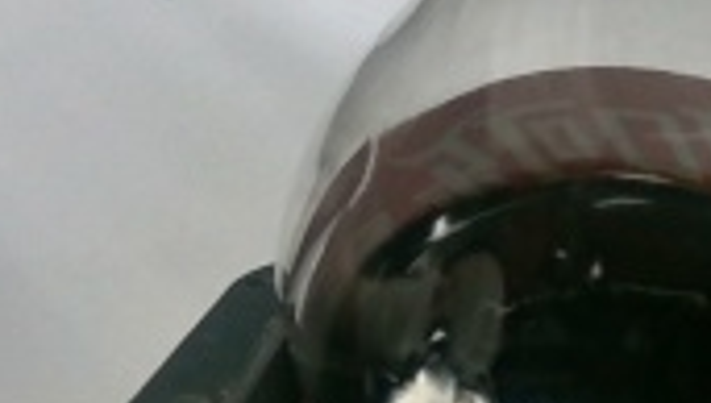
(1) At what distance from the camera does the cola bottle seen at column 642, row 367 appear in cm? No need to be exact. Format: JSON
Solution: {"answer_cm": 6}
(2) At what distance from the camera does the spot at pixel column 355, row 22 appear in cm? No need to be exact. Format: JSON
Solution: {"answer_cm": 36}
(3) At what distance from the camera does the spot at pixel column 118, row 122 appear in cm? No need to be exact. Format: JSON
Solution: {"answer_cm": 34}
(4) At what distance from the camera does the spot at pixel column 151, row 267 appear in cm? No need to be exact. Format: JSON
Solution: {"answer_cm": 28}
